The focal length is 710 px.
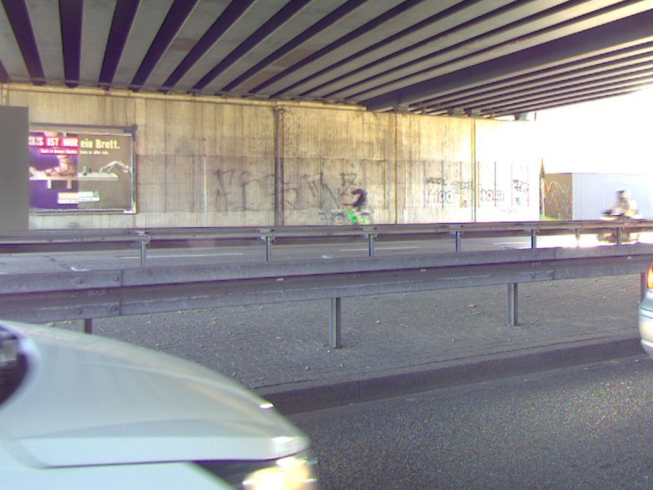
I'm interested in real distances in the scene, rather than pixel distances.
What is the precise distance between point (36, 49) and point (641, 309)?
62.1 ft

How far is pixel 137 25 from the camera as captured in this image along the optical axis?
16.6 metres

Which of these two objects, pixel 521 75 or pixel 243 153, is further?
pixel 243 153

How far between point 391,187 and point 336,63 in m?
9.20

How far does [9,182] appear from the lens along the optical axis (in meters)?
23.3

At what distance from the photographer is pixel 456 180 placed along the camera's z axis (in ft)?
104

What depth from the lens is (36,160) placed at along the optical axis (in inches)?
928

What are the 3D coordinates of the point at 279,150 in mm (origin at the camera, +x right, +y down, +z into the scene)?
(-1804, -3547, 27638)

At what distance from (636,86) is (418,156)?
30.2 feet

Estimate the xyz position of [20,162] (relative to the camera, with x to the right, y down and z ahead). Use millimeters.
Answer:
(-9870, -2598, 23365)

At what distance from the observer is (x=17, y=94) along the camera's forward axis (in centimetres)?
2318

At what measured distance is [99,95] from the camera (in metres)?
24.4

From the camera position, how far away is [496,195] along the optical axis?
1293 inches

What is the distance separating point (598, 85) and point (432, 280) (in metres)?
24.2

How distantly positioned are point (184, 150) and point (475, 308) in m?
20.0

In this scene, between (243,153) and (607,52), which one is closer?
(607,52)

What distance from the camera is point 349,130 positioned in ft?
95.0

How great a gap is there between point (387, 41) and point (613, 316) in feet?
41.5

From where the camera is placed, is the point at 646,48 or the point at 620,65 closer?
the point at 646,48

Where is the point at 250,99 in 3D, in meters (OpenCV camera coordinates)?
(-2.91, -5.36, 26.90)

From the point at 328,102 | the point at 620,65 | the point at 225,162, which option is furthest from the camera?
the point at 328,102

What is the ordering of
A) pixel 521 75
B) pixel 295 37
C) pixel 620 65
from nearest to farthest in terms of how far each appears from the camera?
pixel 295 37
pixel 620 65
pixel 521 75

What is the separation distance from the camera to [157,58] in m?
21.1
